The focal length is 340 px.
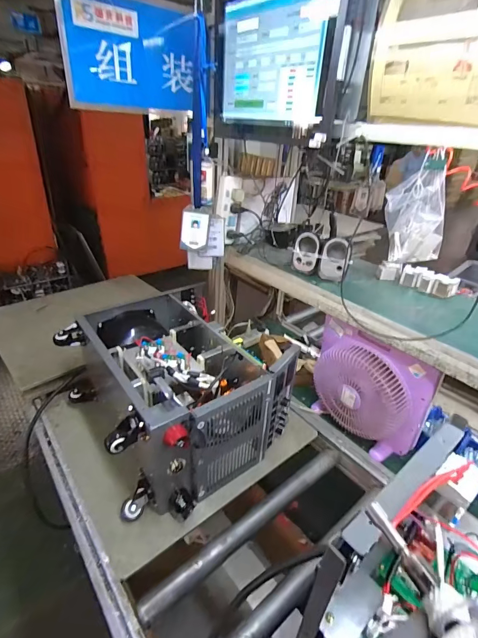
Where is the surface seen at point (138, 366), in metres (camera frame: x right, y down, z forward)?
(-0.260, 0.123, 0.883)

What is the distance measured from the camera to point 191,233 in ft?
3.062

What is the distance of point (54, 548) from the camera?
1.380 meters

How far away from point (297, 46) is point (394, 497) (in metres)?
0.765

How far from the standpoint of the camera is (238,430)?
0.761 m

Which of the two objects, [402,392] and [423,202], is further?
[423,202]

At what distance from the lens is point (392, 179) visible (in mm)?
1384

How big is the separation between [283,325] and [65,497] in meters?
1.042

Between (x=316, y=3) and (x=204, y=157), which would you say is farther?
(x=204, y=157)

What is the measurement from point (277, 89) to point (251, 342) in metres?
0.813

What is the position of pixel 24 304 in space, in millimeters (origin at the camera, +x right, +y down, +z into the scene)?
(-865, -60, 1371)

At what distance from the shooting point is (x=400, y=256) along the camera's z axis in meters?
0.998

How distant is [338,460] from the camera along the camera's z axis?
945 millimetres

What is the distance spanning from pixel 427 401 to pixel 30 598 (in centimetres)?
160.0

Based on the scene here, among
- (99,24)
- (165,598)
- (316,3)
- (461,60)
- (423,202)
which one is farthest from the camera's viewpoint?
(423,202)

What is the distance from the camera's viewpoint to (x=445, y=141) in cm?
56.8

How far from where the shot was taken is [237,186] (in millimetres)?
1054

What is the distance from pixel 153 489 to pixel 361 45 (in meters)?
0.982

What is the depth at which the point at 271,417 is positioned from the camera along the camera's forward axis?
0.879m

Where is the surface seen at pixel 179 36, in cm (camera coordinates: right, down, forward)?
(-14.9, -70.7, 85.2)

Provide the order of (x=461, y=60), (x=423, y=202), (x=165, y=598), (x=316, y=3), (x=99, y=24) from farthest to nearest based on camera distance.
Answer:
(x=423, y=202) → (x=99, y=24) → (x=165, y=598) → (x=316, y=3) → (x=461, y=60)

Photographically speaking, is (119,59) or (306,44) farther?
(119,59)

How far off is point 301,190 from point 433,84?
76.6cm
